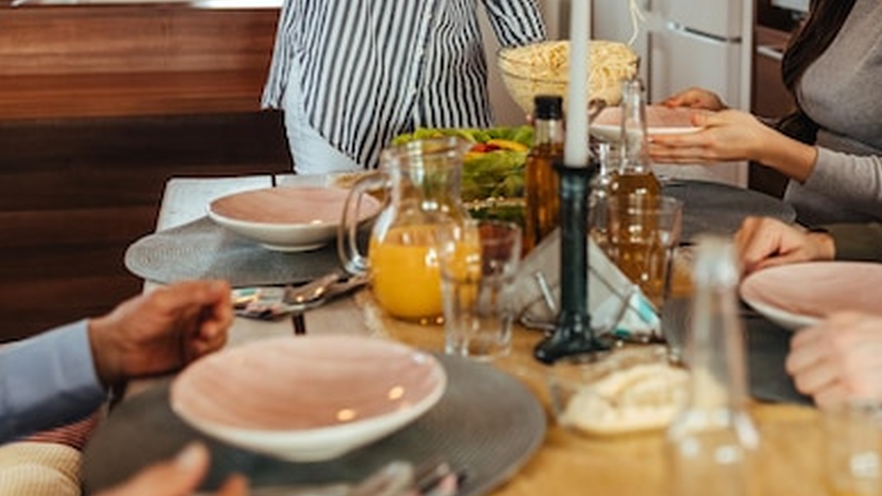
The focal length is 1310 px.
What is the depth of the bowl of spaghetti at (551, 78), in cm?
203.5
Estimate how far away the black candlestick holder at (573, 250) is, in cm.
125.5
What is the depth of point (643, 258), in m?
1.478
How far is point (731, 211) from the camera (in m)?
1.942
